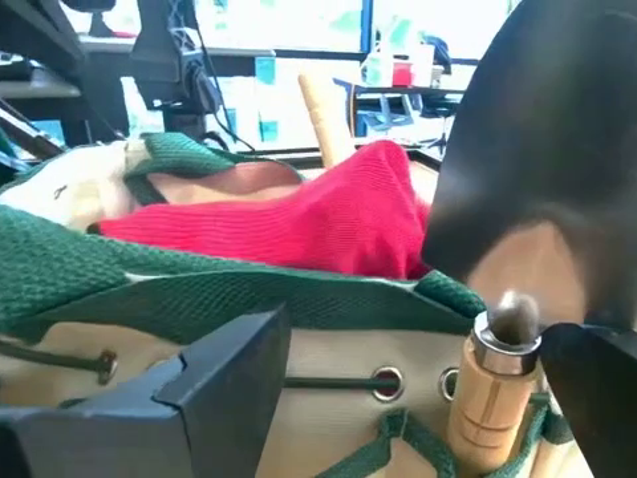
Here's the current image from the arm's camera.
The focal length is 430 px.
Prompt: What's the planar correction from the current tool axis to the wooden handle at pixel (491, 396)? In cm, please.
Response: right 1.5 cm, down 1.3 cm

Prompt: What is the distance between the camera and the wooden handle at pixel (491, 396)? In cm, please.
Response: approx. 9.9 cm

